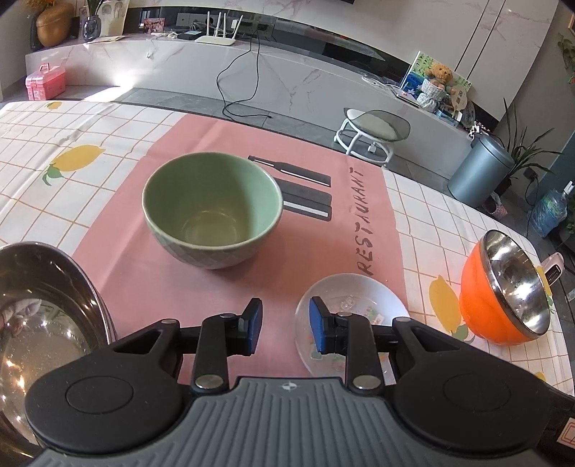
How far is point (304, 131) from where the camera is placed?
119.3cm

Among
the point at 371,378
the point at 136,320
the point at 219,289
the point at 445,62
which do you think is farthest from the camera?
the point at 445,62

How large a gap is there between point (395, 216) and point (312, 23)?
133.3 centimetres

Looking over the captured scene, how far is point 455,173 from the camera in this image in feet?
4.147

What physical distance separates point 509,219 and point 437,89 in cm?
103.0

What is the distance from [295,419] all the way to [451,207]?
41.7 cm

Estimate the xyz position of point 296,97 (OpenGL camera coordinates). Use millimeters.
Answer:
(38, 689, -1170)

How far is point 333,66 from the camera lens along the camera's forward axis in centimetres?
116.3

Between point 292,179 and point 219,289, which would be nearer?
point 219,289

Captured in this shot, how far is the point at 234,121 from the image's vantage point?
1.105 metres

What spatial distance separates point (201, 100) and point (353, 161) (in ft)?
3.731

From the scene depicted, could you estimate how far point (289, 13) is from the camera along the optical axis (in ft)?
3.351

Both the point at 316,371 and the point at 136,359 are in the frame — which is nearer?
the point at 136,359

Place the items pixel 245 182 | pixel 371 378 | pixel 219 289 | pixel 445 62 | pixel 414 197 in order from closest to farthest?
pixel 371 378
pixel 219 289
pixel 245 182
pixel 414 197
pixel 445 62

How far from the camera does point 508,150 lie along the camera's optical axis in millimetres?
1216

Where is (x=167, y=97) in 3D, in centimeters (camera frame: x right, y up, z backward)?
(-61.7, 72.8, -113.2)

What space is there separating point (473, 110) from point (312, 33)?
3.437 ft

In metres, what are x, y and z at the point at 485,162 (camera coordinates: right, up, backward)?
(0.994, 0.391, -1.045)

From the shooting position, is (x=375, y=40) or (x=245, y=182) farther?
(x=375, y=40)

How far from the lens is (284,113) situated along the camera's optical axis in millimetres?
1238

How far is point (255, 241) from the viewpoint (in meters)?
0.158

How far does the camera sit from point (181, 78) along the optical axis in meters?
1.121

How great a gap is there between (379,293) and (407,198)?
18.5 cm
